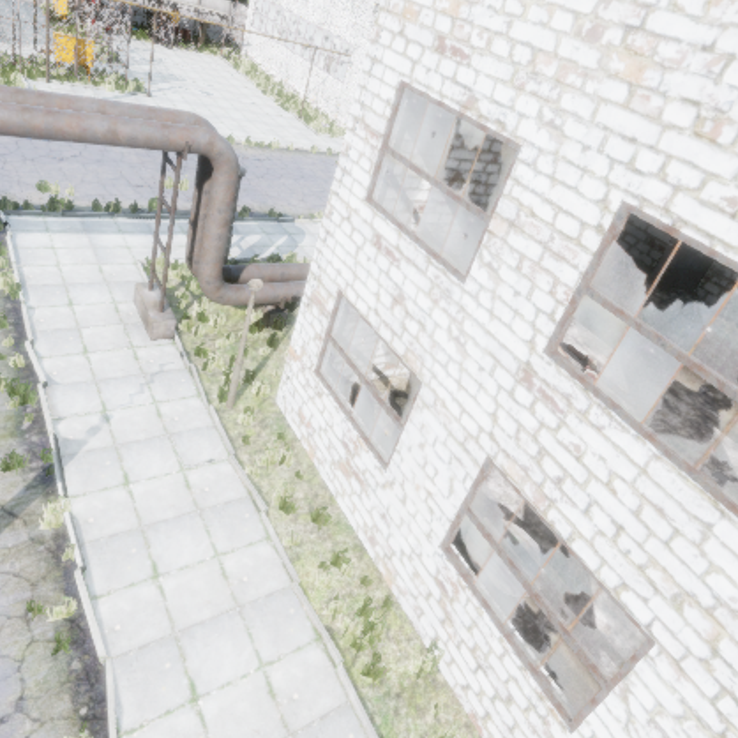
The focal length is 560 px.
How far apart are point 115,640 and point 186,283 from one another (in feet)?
33.0

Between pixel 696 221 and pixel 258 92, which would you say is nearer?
pixel 696 221

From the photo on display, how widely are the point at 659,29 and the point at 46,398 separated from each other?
12.3 metres

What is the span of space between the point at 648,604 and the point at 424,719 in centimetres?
441

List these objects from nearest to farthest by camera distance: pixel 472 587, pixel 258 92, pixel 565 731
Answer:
pixel 565 731
pixel 472 587
pixel 258 92

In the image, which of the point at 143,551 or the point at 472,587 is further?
the point at 143,551

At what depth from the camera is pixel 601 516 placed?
6863 millimetres

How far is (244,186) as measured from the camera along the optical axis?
23.9m

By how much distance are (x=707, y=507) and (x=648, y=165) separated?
3573 mm

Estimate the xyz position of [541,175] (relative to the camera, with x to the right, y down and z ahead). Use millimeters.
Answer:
(2157, -2433, 6746)

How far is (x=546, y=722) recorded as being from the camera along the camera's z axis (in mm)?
8114

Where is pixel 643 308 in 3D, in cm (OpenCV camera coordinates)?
(621, -142, 1246)

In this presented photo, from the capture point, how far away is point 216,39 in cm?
4480

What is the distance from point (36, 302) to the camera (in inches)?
560

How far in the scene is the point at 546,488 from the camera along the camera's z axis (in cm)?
747

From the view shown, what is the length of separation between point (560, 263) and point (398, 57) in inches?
179

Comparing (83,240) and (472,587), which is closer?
(472,587)

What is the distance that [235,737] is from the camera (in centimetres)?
841

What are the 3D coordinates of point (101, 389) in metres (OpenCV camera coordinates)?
(-5.77, 0.36, 12.60)

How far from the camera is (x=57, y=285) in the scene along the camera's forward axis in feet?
49.2

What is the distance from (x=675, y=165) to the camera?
543 centimetres

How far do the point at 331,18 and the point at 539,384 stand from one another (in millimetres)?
37043

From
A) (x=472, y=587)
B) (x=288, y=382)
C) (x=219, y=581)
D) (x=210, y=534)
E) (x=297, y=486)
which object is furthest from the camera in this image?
(x=288, y=382)
